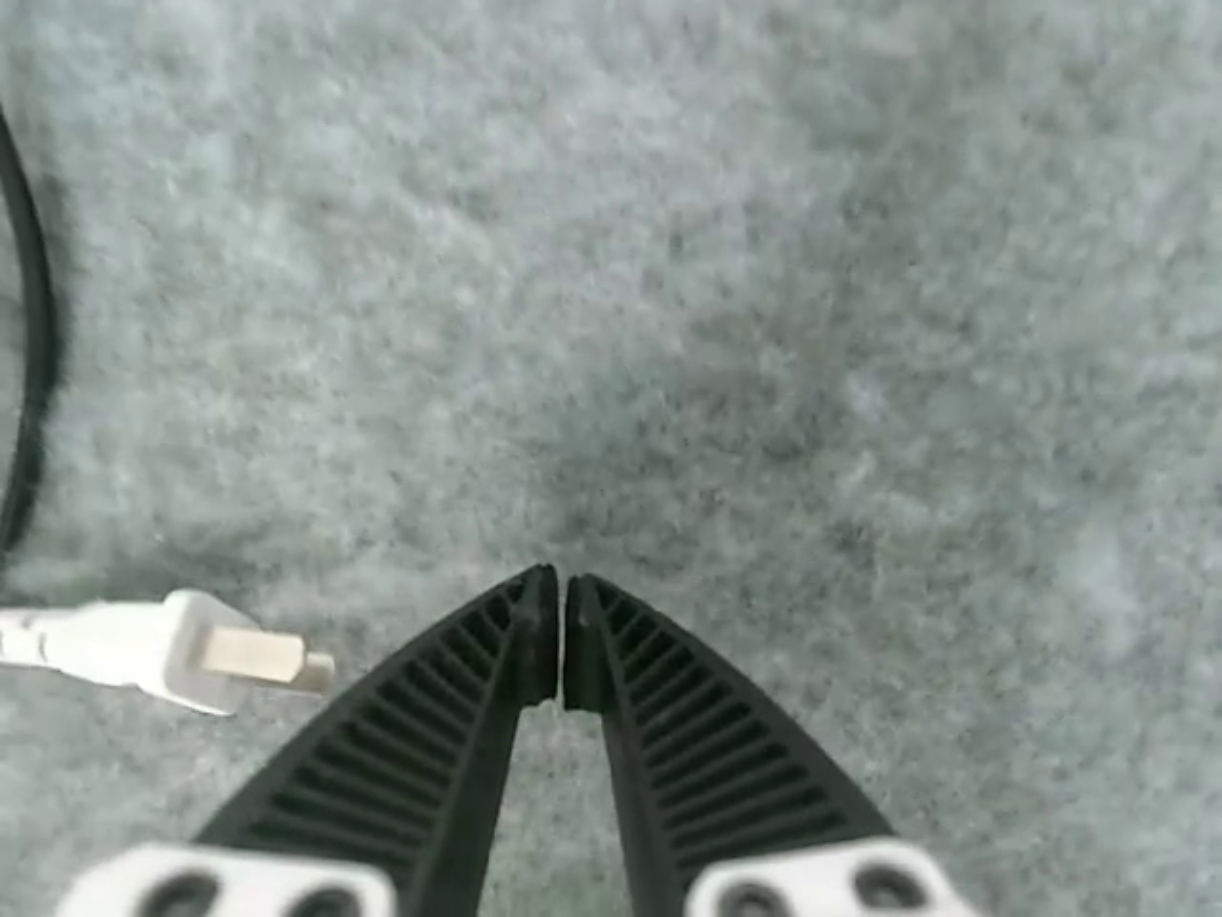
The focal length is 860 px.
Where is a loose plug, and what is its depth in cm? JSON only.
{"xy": [182, 652], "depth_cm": 11.9}
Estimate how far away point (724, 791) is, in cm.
8.6
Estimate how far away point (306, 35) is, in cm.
13.2
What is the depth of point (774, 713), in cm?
9.7
